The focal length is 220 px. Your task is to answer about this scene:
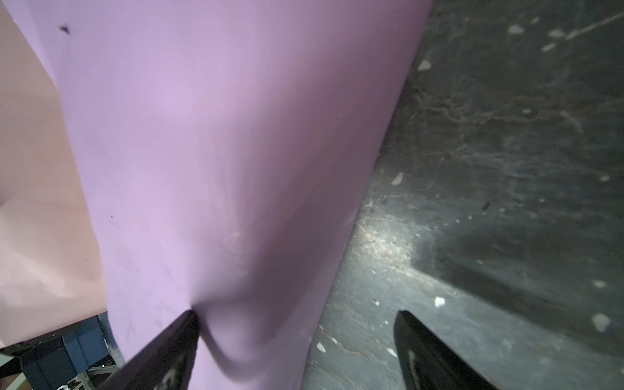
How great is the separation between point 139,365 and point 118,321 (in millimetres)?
124

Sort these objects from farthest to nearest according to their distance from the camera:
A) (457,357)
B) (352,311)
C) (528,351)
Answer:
(352,311), (528,351), (457,357)

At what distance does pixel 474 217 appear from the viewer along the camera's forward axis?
0.093 m

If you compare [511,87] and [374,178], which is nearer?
[511,87]

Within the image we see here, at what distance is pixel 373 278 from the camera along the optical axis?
0.127 m

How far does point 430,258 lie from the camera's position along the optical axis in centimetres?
10.7

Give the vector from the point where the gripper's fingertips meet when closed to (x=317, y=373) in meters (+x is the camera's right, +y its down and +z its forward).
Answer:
(0.016, 0.085, 0.083)

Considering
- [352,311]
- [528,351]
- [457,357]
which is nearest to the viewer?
[457,357]

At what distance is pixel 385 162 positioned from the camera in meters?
0.106

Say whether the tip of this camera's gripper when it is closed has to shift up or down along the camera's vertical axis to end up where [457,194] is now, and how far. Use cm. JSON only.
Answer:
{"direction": "up", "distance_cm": 5.1}

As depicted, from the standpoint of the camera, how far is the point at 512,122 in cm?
7.9

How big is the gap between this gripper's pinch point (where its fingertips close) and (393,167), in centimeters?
7.9

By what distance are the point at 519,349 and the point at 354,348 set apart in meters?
0.086

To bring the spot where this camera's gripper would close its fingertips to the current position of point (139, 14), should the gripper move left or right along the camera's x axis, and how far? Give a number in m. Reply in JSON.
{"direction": "left", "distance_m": 0.037}

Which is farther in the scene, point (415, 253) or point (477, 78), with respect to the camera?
point (415, 253)

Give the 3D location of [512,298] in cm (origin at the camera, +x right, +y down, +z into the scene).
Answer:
(9.1, 4.1, 9.3)

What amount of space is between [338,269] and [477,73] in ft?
0.367

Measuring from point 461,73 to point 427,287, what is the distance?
9.2 centimetres

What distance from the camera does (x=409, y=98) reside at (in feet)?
0.309

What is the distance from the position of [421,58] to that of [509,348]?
125mm

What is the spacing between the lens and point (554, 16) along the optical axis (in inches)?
2.68

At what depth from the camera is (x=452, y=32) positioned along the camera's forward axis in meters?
0.082

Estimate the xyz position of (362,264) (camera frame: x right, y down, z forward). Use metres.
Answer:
(0.037, 0.038, 0.128)

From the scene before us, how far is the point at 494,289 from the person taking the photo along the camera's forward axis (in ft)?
0.314

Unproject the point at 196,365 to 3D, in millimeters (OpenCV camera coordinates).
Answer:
(-50, 78, 107)

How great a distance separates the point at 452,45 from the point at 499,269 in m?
0.087

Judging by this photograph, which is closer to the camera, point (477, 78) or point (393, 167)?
point (477, 78)
